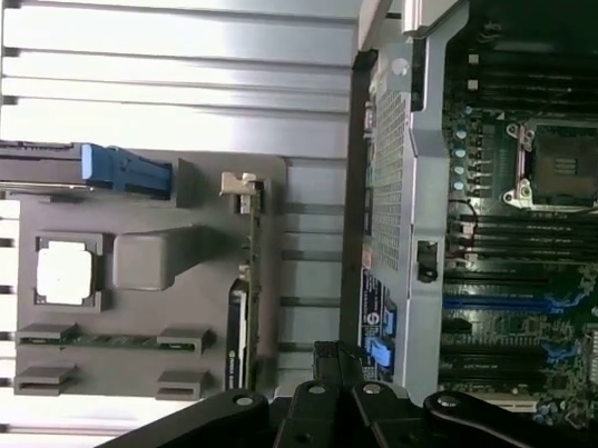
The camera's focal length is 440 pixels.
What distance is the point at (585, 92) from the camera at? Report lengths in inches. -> 13.7
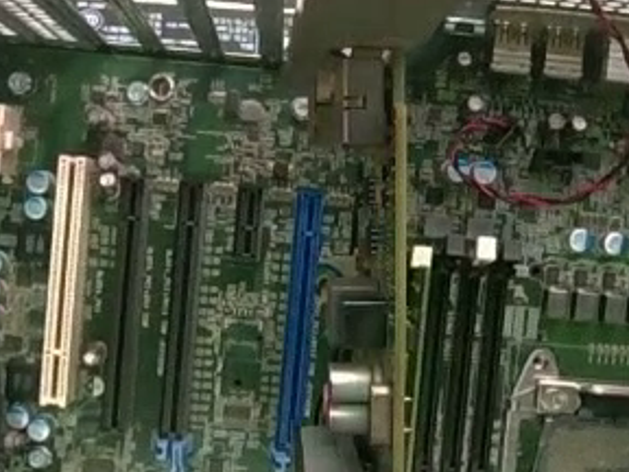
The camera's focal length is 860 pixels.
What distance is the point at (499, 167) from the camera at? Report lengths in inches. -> 12.1
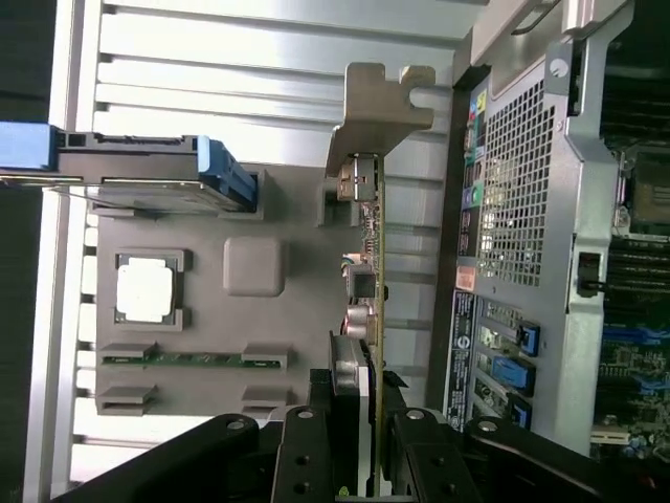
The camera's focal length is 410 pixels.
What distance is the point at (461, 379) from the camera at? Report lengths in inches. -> 13.2
